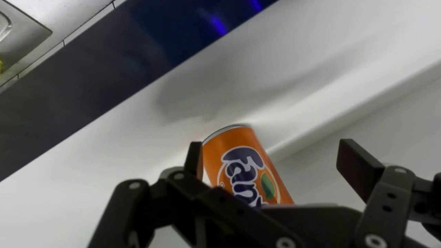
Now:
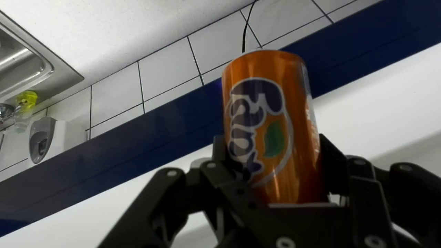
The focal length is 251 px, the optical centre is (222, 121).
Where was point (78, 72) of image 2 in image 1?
[43, 25]
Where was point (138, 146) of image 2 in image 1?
[126, 48]
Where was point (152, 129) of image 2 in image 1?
[145, 18]
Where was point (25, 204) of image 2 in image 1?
out of view
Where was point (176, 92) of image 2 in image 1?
hidden
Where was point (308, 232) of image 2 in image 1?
on the gripper
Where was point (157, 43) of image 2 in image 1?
out of view
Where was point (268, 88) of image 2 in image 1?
moved
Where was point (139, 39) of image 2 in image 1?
out of view
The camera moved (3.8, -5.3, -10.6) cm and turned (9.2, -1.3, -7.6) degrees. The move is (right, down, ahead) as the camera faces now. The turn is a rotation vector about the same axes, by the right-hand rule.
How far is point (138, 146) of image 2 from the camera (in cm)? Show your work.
Match in image 1: (126, 48)
Lens distortion: small
With the camera's turn undone = (126, 48) rotated by (-9.2, 1.3, 7.6) degrees = (143, 79)
Disparity in y = 79 − 146 = -67 px
Pixels from centre = 79 − 121 = -42 px
Depth = (focal length × move down − pixels from centre × move ahead) / disparity = (251 × (-5.3) − (-42) × (-10.6)) / (-67) = (-1330.3 − 445.2) / (-67) = -1775.5 / (-67) = 26.5 cm
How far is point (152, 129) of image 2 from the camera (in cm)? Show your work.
Match in image 1: (145, 18)
Lens distortion: small
With the camera's turn undone = (145, 18) rotated by (-9.2, 1.3, 7.6) degrees = (166, 55)
Disparity in y = 55 − 129 = -74 px
Pixels from centre = 55 − 121 = -66 px
Depth = (focal length × move down − pixels from centre × move ahead) / disparity = (251 × (-5.3) − (-66) × (-10.6)) / (-74) = (-1330.3 − 699.6) / (-74) = -2029.9 / (-74) = 27.4 cm
